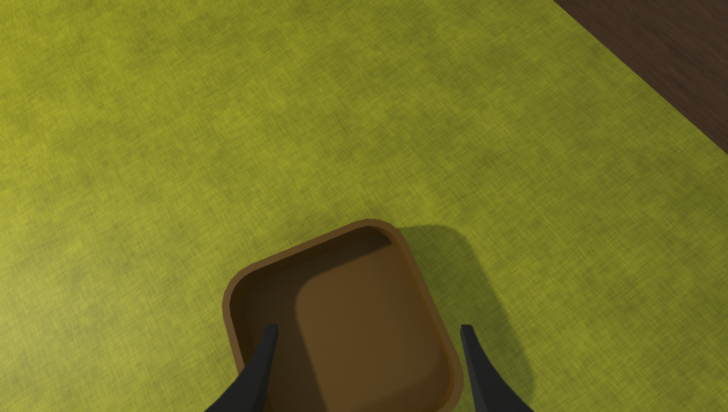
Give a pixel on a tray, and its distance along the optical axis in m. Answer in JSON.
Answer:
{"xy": [346, 325], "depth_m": 0.434}

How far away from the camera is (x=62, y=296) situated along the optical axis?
18.78 inches

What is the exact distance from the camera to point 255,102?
0.536 meters

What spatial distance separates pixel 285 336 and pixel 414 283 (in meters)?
0.144

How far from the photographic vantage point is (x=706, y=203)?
1.446ft

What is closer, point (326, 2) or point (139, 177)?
point (139, 177)

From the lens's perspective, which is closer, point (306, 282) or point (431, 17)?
point (306, 282)

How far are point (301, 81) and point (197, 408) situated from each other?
390 mm

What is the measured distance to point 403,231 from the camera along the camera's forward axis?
463mm

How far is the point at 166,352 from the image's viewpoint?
44.6 cm

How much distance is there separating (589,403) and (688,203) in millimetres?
233

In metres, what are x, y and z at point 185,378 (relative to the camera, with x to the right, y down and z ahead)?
(-0.185, 0.178, 0.435)

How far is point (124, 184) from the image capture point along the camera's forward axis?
1.693ft

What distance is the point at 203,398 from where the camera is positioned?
0.427 m

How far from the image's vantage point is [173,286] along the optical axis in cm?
46.8

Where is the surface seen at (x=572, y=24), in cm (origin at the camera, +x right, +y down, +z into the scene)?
(26.0, -22.7, 52.7)

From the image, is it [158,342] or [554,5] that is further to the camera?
[554,5]

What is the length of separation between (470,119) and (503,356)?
264 mm
